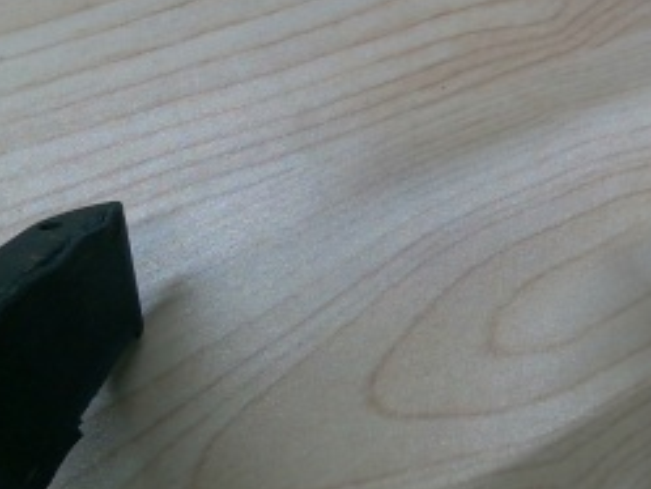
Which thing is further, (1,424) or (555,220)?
(555,220)

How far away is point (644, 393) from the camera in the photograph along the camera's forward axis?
0.105 m

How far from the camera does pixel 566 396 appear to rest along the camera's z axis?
10.6 centimetres

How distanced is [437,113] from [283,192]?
0.040m

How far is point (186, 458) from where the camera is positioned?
0.107m

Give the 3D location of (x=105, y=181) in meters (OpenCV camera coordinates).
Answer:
(-0.047, -0.014, 0.128)

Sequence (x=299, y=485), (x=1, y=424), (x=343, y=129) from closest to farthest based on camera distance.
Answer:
1. (x=1, y=424)
2. (x=299, y=485)
3. (x=343, y=129)

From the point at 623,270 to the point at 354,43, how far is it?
0.081 metres

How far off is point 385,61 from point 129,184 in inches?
2.57

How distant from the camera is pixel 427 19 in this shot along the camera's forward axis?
13.9 centimetres

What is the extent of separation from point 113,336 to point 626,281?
0.319ft

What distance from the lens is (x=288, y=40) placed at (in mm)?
139

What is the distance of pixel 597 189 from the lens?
120 millimetres

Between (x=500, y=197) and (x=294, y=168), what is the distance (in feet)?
0.150

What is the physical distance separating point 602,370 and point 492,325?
2.3 centimetres

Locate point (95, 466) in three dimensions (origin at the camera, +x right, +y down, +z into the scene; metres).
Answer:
(-0.042, 0.040, 0.107)

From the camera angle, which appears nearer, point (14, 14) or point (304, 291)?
point (304, 291)

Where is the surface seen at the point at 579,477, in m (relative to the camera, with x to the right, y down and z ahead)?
(0.047, 0.043, 0.101)

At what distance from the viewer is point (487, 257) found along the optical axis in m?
0.116

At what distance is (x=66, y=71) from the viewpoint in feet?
0.457

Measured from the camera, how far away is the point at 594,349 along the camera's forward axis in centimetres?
10.8

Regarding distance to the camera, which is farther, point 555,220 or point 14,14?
point 14,14

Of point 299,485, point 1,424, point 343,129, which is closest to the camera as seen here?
point 1,424
